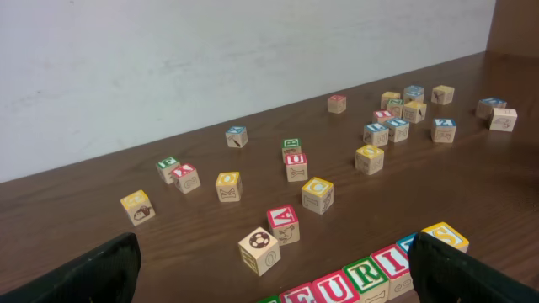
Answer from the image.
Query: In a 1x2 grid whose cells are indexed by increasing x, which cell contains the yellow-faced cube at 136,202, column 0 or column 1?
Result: Column 0
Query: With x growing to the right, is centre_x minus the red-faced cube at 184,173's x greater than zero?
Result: Yes
